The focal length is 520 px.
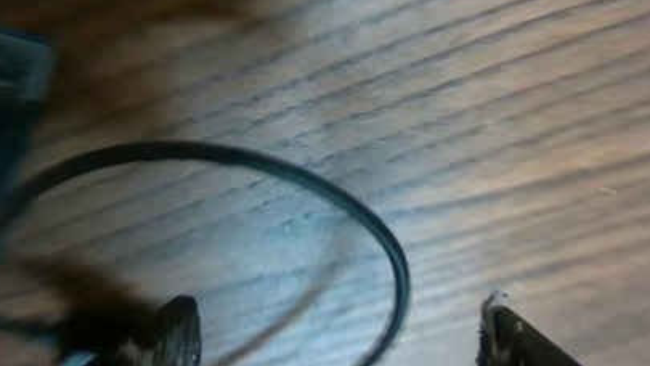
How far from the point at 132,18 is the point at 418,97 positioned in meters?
0.065

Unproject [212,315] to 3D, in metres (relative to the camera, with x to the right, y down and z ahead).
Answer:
(-0.030, 0.035, 0.143)

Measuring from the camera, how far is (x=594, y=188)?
0.479 feet

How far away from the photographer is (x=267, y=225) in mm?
133

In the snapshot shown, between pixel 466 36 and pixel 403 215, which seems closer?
pixel 466 36

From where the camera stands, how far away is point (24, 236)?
123 millimetres

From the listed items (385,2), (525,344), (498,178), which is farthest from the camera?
(498,178)

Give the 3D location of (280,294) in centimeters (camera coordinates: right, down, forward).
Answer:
(-1.2, 3.0, 14.4)

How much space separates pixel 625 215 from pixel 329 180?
92 mm

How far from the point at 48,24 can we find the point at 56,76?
1.1 centimetres

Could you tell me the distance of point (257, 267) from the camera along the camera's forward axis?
13.8 centimetres

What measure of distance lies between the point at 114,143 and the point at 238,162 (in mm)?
27

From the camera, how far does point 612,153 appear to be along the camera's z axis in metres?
0.141

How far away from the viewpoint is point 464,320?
16.0 cm

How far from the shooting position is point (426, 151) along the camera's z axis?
13.1 cm

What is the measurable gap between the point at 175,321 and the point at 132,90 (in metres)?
0.053

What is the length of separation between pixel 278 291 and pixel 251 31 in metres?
0.070

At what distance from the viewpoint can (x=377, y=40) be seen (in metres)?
0.115

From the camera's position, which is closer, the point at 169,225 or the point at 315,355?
the point at 169,225

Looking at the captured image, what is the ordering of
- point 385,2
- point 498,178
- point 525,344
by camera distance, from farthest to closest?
point 498,178, point 385,2, point 525,344

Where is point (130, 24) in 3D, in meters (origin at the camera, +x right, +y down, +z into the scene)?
(-0.039, -0.032, 0.106)

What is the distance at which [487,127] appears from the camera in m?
0.131

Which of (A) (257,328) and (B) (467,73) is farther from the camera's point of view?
(A) (257,328)
